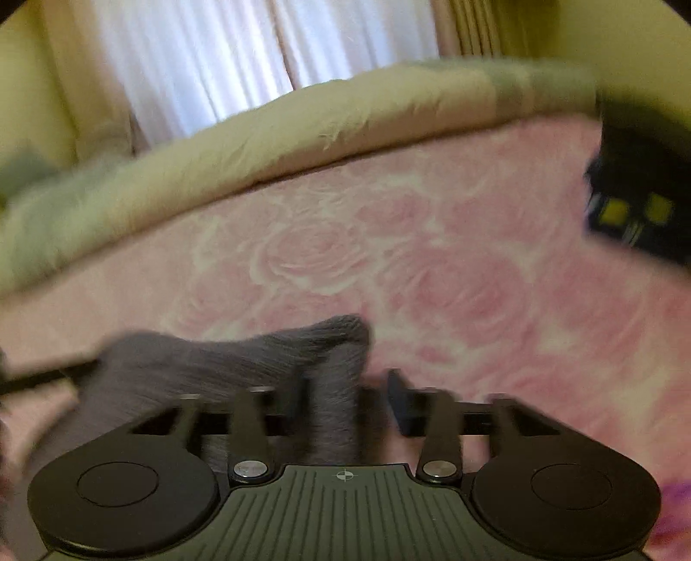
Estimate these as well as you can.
Could you figure out which of the spot at pixel (288,235) and the spot at pixel (394,257) is farther away?
The spot at pixel (288,235).
What's farther from the viewpoint: the spot at pixel (548,193) or the spot at pixel (233,29)?
The spot at pixel (233,29).
What's the distance to the spot at pixel (432,551) from the camera position, in cm?
Roughly 3.4 centimetres.
How much more distant than the spot at pixel (317,260) is the spot at pixel (147,140), in cm?
Roughly 110.2 centimetres.
How distant is the spot at pixel (147,140) from the spot at pixel (394,257), in cm?
Roughly 179.5 centimetres.
Judging from the image, how far is the spot at pixel (317,260) from the spot at pixel (288,235), in cm?
Roughly 6.8 centimetres.
